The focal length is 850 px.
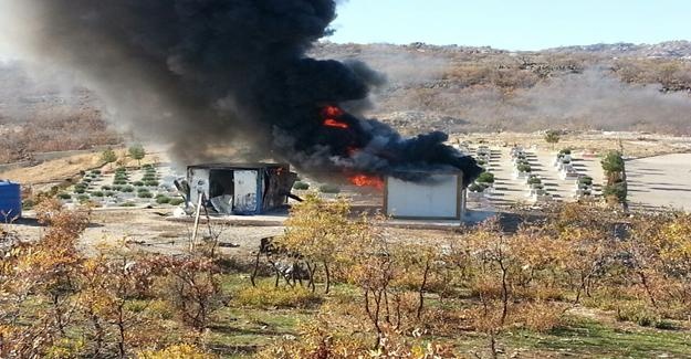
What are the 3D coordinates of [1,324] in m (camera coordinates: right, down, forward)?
(-4.30, 1.81, 10.61)

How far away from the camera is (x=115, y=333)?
612 inches

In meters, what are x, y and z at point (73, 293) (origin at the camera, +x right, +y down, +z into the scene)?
(-5.52, 2.31, 17.20)

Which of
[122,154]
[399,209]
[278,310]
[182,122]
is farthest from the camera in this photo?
[122,154]

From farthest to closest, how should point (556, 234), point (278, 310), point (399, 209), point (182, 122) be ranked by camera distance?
point (182, 122) → point (399, 209) → point (556, 234) → point (278, 310)

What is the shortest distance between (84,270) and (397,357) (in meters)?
8.83

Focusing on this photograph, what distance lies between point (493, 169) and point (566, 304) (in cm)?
3567

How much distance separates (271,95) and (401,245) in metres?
15.9

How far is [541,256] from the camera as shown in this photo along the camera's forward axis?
66.6 ft

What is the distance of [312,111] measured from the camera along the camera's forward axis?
3769cm

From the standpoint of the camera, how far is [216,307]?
18.1 metres

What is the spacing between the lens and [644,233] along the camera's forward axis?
77.0 ft

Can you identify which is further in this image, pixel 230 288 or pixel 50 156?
pixel 50 156

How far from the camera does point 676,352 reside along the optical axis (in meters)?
15.5

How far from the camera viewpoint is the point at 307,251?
813 inches

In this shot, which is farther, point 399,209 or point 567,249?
point 399,209

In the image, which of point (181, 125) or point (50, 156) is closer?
point (181, 125)

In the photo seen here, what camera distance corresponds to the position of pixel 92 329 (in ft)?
52.0

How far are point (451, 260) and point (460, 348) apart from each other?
27.1ft

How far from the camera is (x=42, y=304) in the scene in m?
17.6

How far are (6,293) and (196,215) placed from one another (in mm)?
20181

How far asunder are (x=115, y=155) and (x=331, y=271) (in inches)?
1785

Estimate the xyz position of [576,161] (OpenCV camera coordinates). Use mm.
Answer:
(16354, -1252, 60000)
